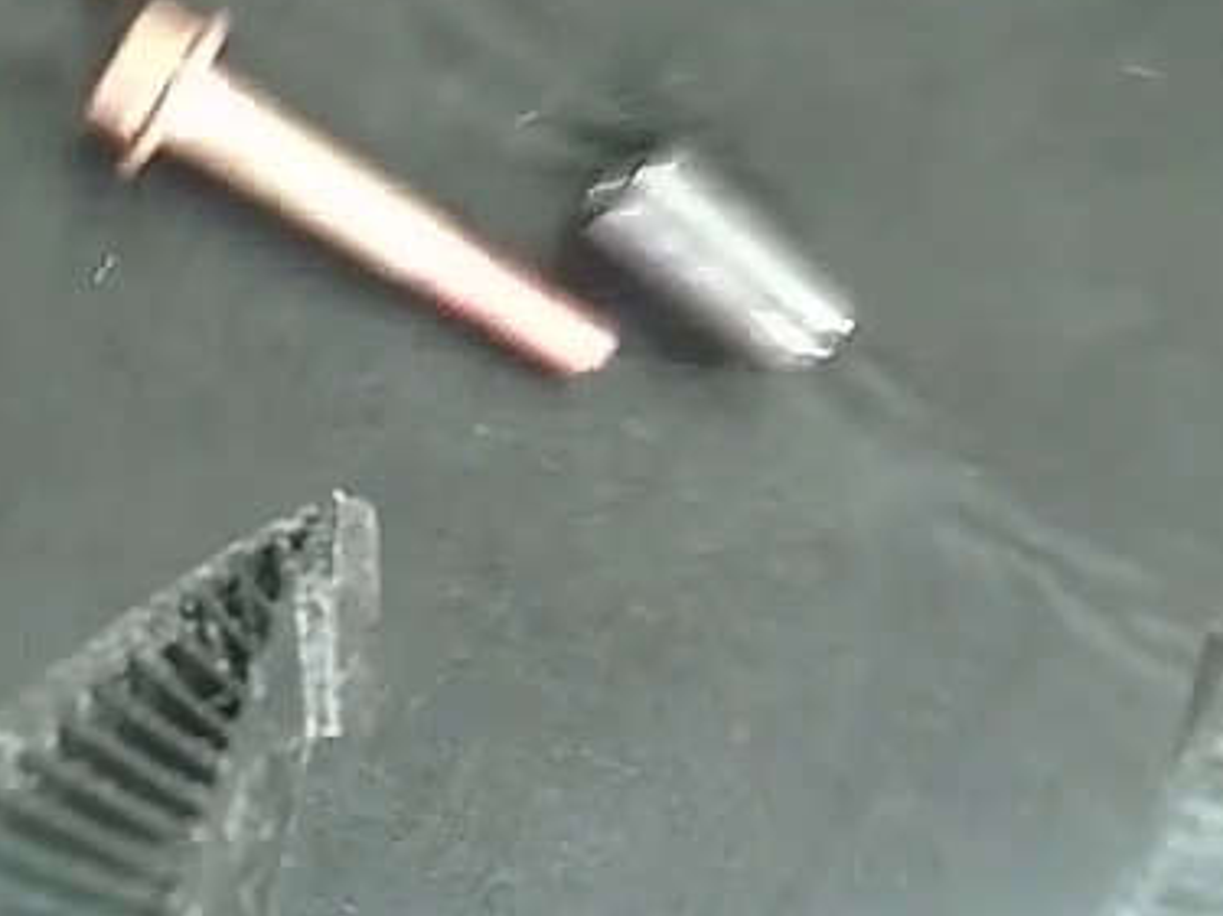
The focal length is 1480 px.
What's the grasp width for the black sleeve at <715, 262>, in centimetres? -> About 1.8 centimetres across.
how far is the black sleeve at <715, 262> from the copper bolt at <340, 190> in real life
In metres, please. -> Roughly 0.053 metres.
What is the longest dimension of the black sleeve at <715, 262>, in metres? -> Approximately 0.042 metres.
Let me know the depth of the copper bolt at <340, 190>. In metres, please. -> Its depth is about 0.193 metres.
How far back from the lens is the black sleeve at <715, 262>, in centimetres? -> Looks like 20.4 centimetres.
